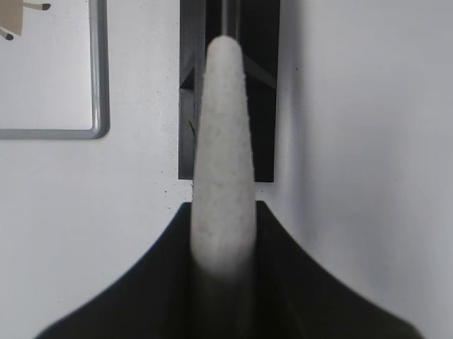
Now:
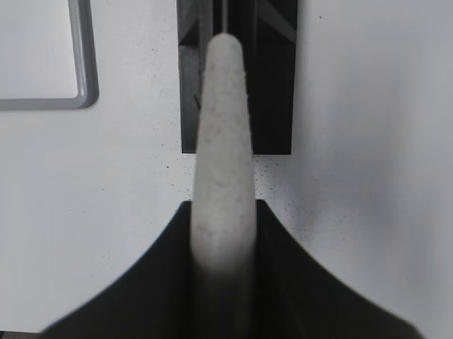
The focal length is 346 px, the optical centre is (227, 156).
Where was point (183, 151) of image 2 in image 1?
[180, 177]
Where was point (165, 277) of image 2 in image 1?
on the gripper
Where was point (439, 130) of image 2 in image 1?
[399, 164]
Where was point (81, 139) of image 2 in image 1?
[91, 166]
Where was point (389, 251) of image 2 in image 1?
[363, 273]
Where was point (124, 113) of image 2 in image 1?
[131, 144]
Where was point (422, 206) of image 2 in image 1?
[390, 231]
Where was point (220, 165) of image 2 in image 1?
moved
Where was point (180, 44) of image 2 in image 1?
[181, 87]
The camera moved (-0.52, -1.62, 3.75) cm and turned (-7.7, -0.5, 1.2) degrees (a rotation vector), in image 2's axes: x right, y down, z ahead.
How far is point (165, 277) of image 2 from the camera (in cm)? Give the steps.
In image 1: it moves with the camera, so can't triangulate
Depth ≈ 7.5 cm
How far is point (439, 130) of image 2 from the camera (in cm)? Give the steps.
In image 1: (399, 164)
Lens distortion: small
With the camera's turn undone = (399, 164) rotated by (7.7, 0.5, -1.2) degrees = (404, 114)
Disparity in x = 404 − 439 = -35 px
Pixels from centre = 404 − 227 = 177 px
Depth = (focal length × move right − pixels from centre × move ahead) / disparity = (346 × (-0.52) − 177 × 3.75) / (-35) = (-179.92 − 663.75) / (-35) = -843.67 / (-35) = 24.1 cm
